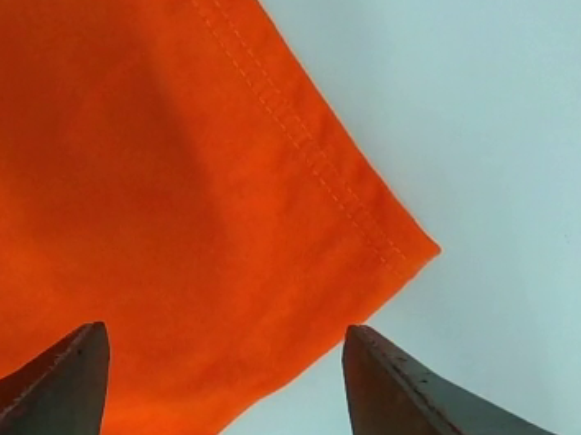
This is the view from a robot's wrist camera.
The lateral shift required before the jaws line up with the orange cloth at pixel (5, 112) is 7.2 centimeters to the left.
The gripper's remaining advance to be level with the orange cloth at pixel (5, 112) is 8.9 centimeters.
